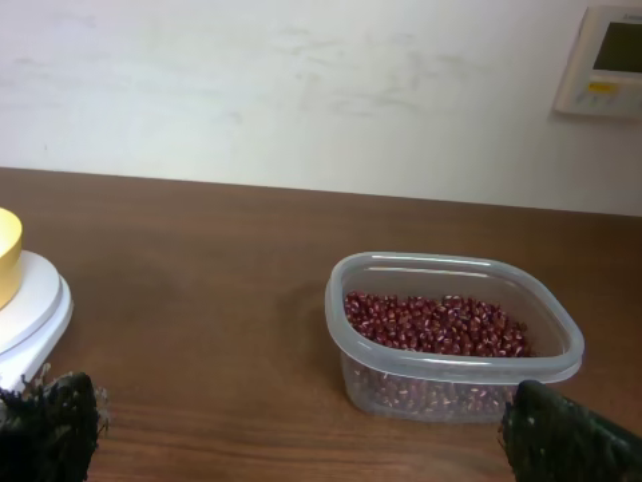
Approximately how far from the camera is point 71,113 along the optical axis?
0.567m

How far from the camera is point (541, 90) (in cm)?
57.0

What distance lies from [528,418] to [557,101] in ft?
1.958

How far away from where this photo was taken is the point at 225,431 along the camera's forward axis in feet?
0.908

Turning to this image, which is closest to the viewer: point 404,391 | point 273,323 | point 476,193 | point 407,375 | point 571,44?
point 407,375

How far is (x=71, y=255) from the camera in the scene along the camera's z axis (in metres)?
0.430

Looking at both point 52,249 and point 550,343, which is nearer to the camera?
point 550,343

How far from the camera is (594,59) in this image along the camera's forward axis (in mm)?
543

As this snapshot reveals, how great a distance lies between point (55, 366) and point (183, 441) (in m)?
0.119

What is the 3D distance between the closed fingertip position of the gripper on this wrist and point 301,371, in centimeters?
24.2

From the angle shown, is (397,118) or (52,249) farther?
(397,118)

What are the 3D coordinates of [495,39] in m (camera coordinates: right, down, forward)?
(0.215, -0.248, 0.538)

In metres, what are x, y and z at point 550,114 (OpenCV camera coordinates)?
(0.306, -0.169, 0.586)

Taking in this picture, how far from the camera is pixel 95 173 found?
0.610 m

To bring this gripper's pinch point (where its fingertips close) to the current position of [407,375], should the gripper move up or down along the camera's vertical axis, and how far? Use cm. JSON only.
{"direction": "down", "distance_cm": 4.2}

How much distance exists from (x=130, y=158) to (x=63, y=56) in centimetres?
14.6

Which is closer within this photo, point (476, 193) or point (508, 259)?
point (508, 259)

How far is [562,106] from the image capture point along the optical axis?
1.888ft

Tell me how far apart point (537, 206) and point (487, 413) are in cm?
45.6

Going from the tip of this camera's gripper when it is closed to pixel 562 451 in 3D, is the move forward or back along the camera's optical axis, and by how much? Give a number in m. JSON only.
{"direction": "back", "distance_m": 0.017}

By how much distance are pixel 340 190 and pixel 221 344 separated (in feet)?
1.138

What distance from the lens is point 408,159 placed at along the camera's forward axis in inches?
24.15

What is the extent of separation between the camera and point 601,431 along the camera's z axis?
0.229ft

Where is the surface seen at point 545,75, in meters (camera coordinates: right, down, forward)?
(0.287, -0.212, 0.561)

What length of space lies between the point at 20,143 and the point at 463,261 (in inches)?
23.68

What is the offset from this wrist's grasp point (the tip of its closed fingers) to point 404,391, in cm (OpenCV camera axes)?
(5.6, 6.1, 18.1)

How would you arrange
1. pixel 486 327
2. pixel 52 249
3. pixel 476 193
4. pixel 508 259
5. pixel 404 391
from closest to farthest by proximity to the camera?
pixel 404 391
pixel 486 327
pixel 52 249
pixel 508 259
pixel 476 193
